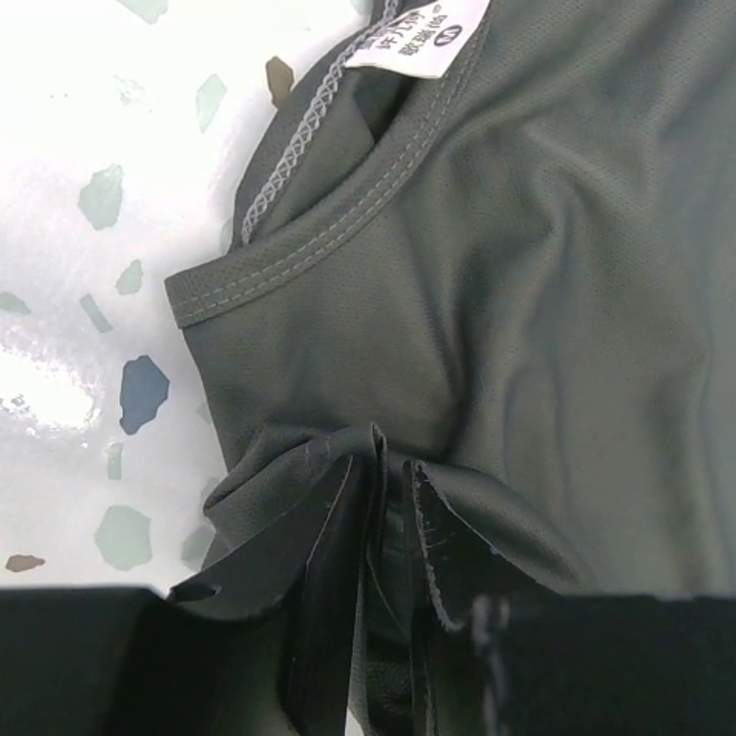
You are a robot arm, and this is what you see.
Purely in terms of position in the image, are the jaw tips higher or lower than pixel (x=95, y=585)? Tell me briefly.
In the image, the jaw tips appear higher than pixel (x=95, y=585).
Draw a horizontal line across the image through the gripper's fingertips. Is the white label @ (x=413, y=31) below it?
No.
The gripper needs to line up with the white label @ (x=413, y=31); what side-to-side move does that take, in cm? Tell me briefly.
Best guess: 0.8 cm right.
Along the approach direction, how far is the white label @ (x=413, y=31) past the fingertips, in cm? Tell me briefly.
The white label @ (x=413, y=31) is 8.5 cm ahead.
